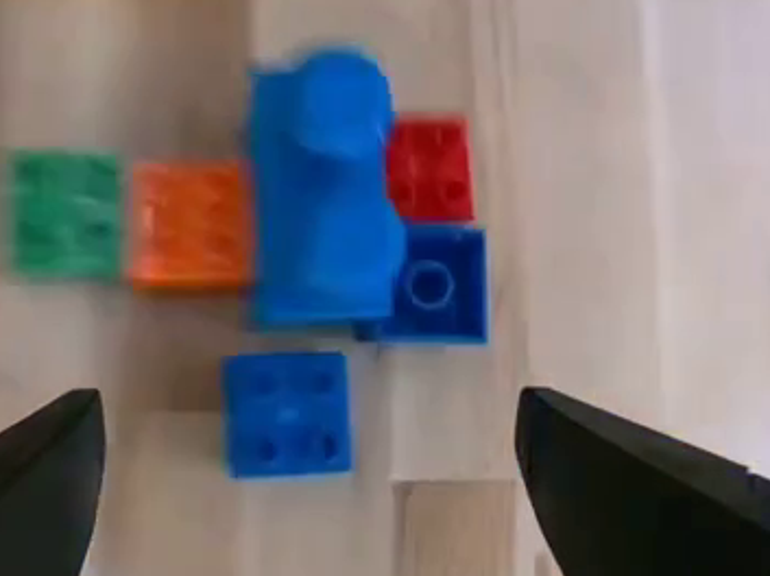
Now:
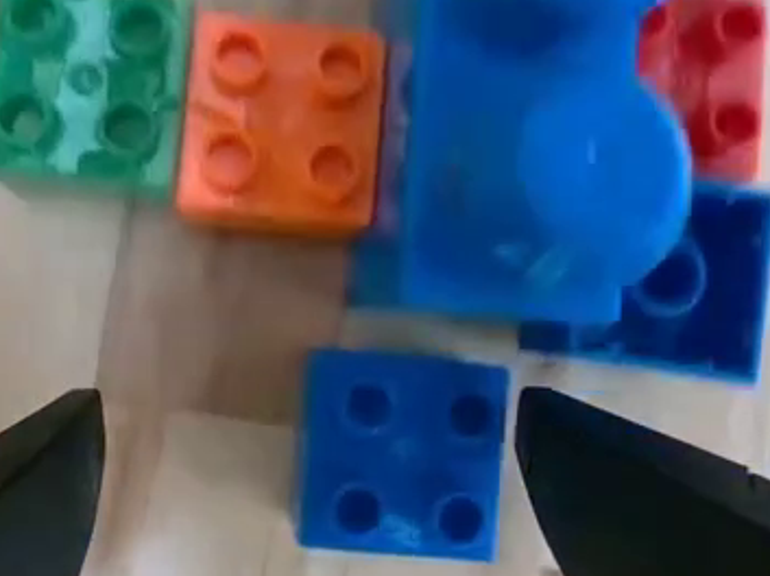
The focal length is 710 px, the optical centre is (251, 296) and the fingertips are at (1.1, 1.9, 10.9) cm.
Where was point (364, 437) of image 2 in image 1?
[261, 406]
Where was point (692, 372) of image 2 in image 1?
[456, 339]
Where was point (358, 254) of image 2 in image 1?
[246, 297]
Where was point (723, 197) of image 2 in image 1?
[453, 236]
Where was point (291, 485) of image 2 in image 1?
[223, 443]
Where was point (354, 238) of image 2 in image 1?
[242, 288]
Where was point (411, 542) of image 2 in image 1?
[299, 466]
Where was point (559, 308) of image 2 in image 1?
[349, 312]
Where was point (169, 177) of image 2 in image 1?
[125, 263]
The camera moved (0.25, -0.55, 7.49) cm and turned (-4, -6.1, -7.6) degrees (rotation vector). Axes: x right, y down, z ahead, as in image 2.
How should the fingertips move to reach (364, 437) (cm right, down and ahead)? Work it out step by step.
In image 1: (261, 406)
Lens distortion: small
Without the rotation = (261, 406) rotated by (4, 6.1, 7.6) degrees = (325, 362)
Disparity in y = 362 − 437 = -75 px
Pixels from centre = 362 − 296 = 66 px
Depth = (focal length × move down − pixels from centre × move ahead) ÷ disparity = (710 × (-0.55) − 66 × 7.49) ÷ (-75) = (-390.5 − 494.34) ÷ (-75) = -884.84 ÷ (-75) = 11.8 cm
Right of the camera = (x − centre x) × depth ÷ focal length = (364 − 251) × 11.8 ÷ 710 = 1.9 cm
Down from the camera = (y − centre y) × depth ÷ focal length = (437 − 296) × 11.8 ÷ 710 = 2.3 cm
From the fingertips = (right, down, depth) − fingertips = (1.9, 2.3, 11.8) − (1.1, 1.9, 10.9) = (0.8, 0.4, 0.9) cm
Between the fingers? maybe
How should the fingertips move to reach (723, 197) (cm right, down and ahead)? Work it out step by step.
In image 1: (453, 236)
Lens distortion: small
Without the rotation = (453, 236) rotated by (4, 6.1, 7.6) degrees = (549, 216)
Disparity in x = 549 − 723 = -174 px
Pixels from centre = 549 − 251 = 298 px
Depth = (focal length × move right − pixels from centre × move ahead) ÷ disparity = (710 × 0.25 − 298 × 7.49) ÷ (-174) = (177.5 − 2232.02) ÷ (-174) = -2054.52 ÷ (-174) = 11.8 cm
Right of the camera = (x − centre x) × depth ÷ focal length = (723 − 251) × 11.8 ÷ 710 = 7.8 cm
Down from the camera = (y − centre y) × depth ÷ focal length = (197 − 296) × 11.8 ÷ 710 = -1.6 cm
From the fingertips = (right, down, depth) − fingertips = (7.8, -1.6, 11.8) − (1.1, 1.9, 10.9) = (6.7, -3.5, 0.9) cm
Between the fingers? no
